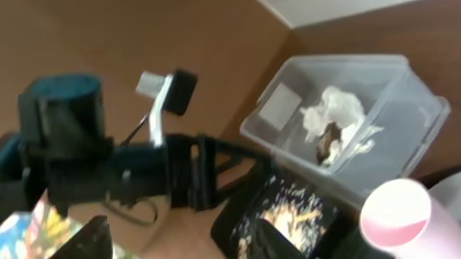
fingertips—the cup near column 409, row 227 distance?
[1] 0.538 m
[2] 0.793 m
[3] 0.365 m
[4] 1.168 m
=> [3] 0.365 m
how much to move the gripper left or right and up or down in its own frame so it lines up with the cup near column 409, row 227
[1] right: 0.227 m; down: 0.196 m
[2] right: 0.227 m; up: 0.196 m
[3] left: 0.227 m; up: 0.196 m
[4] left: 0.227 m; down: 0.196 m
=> [1] right: 0.227 m; down: 0.196 m
